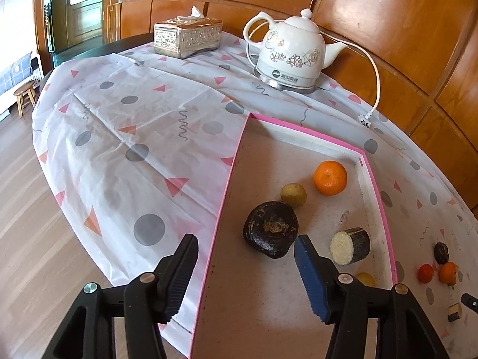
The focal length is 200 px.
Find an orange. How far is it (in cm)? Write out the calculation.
Location: (330, 176)
Endpoints: (330, 160), (330, 195)
Size in pixels = 195 - 160 = 35 px
Actual size ≈ 3.9 cm
Distance = focal length × actual size / size in pixels = 200 × 3.9 / 35 = 22.3 cm
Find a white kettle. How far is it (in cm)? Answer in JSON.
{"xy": [293, 54], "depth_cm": 34.1}
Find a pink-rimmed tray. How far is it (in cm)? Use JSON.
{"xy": [259, 330], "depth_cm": 13.2}
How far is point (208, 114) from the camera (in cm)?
29.0
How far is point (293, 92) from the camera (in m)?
0.388
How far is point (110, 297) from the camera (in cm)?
6.1
